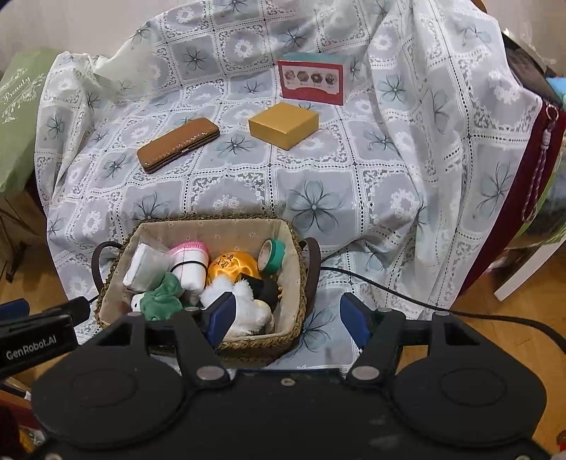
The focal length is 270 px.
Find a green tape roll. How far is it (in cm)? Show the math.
Location: (272, 251)
Edge pixels: (266, 274), (275, 239)
Size in the image = sqrt((275 - 266)^2 + (274 - 239)^2) = 36 px
True size: about 4.6 cm
Distance from the camera = focal length * true size / size in the image = 270 * 4.6 / 36 = 34.5 cm
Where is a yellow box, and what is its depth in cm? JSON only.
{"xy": [283, 125], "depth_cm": 39.0}
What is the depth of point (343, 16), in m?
0.423
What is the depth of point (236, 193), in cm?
35.0
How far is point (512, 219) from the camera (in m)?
0.290
